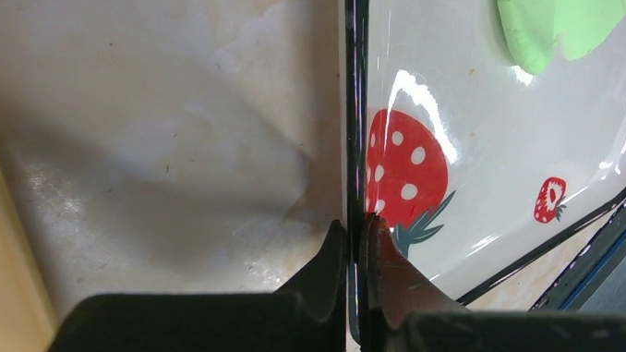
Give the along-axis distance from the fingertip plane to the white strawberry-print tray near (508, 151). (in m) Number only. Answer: 0.056
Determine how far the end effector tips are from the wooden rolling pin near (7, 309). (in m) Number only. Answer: 0.102
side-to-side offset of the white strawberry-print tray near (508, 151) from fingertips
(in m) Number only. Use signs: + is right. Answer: +0.073
